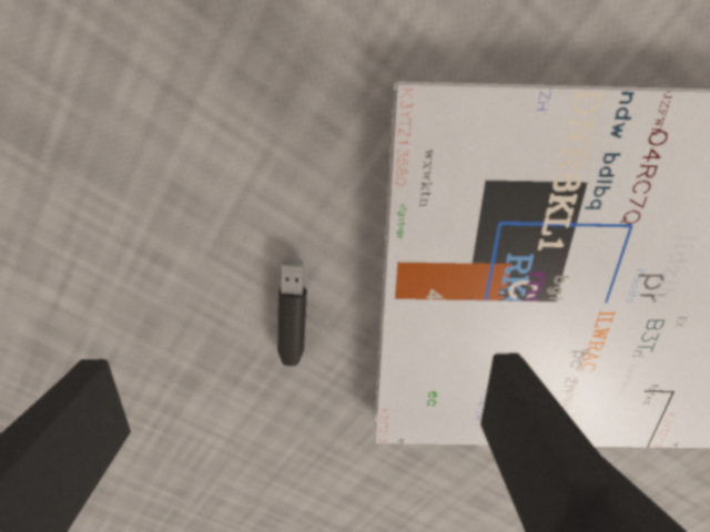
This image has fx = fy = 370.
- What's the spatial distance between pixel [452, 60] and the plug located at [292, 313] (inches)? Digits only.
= 4.1
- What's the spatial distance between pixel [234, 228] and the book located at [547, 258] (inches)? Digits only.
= 4.6
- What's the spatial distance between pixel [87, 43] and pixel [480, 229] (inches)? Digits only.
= 5.6
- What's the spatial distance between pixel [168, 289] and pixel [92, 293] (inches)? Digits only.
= 1.2
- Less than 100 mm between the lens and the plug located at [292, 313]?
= no
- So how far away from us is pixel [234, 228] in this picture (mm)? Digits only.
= 145
